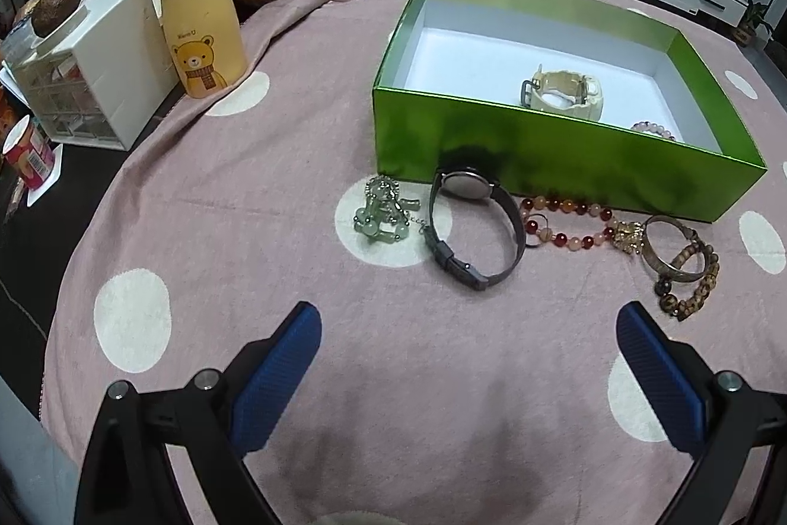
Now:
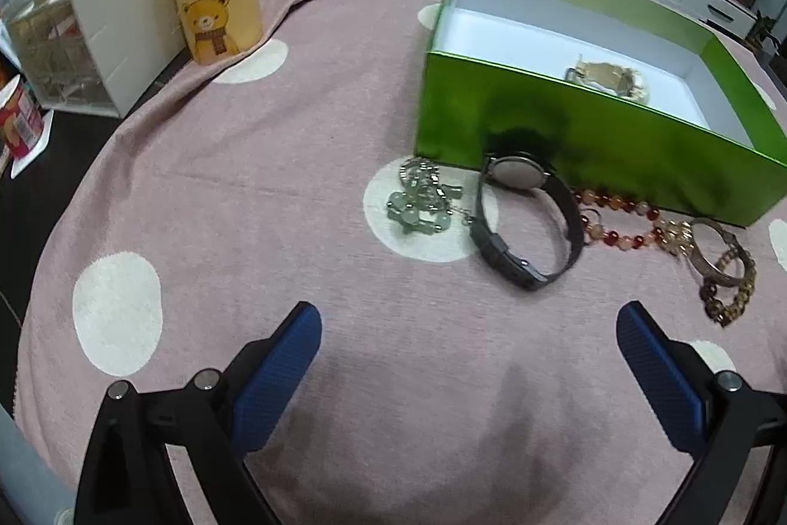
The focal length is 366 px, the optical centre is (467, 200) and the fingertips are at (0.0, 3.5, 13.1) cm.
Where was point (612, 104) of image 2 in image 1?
[556, 121]
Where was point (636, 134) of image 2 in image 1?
[584, 144]
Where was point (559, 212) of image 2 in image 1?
[508, 219]
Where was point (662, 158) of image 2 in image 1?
[614, 162]
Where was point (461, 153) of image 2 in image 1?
[422, 168]
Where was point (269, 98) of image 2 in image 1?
[253, 129]
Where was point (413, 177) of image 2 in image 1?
[372, 195]
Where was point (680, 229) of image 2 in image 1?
[632, 228]
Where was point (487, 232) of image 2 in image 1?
[435, 240]
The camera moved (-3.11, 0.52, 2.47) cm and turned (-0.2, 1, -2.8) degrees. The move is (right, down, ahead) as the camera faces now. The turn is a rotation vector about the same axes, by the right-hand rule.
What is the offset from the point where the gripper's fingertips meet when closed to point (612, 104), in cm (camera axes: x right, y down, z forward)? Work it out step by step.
In image 1: (556, 121)
Lens distortion: too large to triangulate
Estimated depth ≈ 16.2 cm
Right of the camera ≈ 7.0 cm
Down from the camera ≈ -4.6 cm
From the fingertips = (right, down, depth) − fingertips = (7.0, -4.6, 16.2) − (0.0, 3.5, 13.1) = (7.0, -8.1, 3.1) cm
Would the fingertips close on that exact spot? no
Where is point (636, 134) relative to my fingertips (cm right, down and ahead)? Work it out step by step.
In image 1: (584, 144)
Lens distortion: too large to triangulate
Estimated depth ≈ 17.6 cm
Right of the camera ≈ 8.9 cm
Down from the camera ≈ -3.5 cm
From the fingertips = (right, down, depth) − fingertips = (8.9, -3.5, 17.6) − (0.0, 3.5, 13.1) = (8.9, -7.0, 4.5) cm
Would the fingertips close on that exact spot? no
